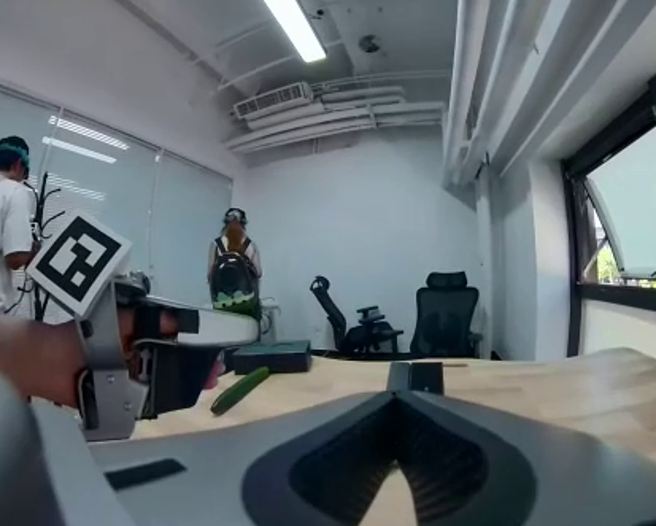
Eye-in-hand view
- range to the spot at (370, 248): 2.6 m
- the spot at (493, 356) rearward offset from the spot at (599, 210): 1.0 m
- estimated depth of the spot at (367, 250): 2.6 m
